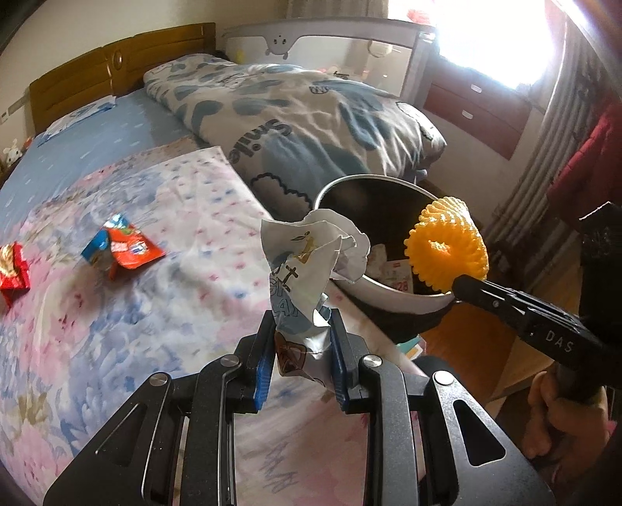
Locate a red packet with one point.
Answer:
(14, 273)

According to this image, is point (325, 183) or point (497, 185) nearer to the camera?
point (325, 183)

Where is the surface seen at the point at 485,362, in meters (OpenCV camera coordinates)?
(0.839, 0.482, 0.754)

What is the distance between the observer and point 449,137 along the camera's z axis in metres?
1.175

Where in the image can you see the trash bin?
(389, 300)

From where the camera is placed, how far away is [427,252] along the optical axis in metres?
0.154

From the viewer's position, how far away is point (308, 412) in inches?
5.35

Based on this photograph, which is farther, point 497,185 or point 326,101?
point 497,185

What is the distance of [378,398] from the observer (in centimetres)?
6.1

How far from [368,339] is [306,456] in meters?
0.099

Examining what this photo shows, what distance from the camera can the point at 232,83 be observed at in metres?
0.796

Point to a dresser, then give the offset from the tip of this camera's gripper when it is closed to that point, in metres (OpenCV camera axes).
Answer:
[478, 113], offset (1.062, -0.873, 0.794)

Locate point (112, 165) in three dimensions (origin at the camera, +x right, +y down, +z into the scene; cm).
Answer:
(-51.4, -24.7, 47.7)

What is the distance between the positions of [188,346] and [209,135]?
0.508 meters

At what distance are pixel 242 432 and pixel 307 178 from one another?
37.4 cm

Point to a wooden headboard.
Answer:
[117,66]

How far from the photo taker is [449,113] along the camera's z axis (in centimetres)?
108.5

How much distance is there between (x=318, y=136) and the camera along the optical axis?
43.1cm

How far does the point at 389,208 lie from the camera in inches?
13.19

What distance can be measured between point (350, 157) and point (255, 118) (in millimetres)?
223

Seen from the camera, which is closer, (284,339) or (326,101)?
(284,339)
